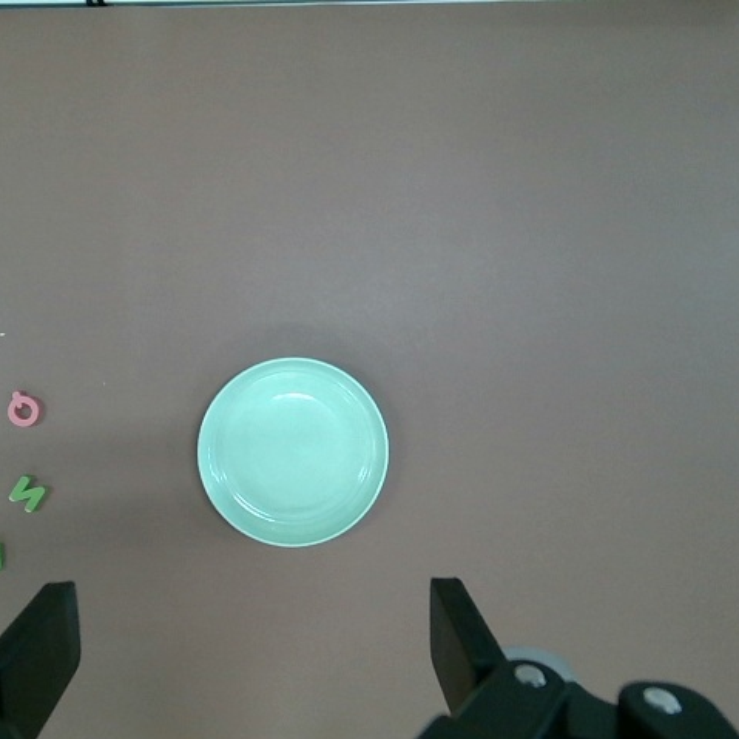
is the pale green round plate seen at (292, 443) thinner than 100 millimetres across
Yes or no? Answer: no
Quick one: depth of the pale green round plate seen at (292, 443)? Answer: 64 centimetres
